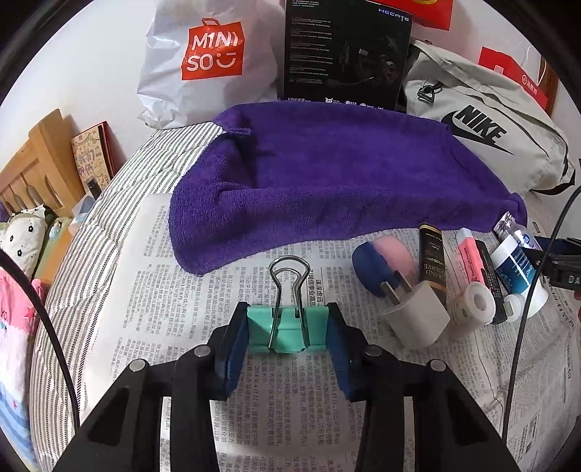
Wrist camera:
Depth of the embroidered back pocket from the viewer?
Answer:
I can't spot any embroidered back pocket.
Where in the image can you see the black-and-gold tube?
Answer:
(x=431, y=264)
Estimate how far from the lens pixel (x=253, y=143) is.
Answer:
about 0.232 metres
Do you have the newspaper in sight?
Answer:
yes
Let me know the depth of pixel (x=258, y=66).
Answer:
about 0.242 metres
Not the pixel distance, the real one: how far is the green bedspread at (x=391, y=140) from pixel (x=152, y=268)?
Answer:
I don't see any green bedspread in this image.
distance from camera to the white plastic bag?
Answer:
about 0.208 metres
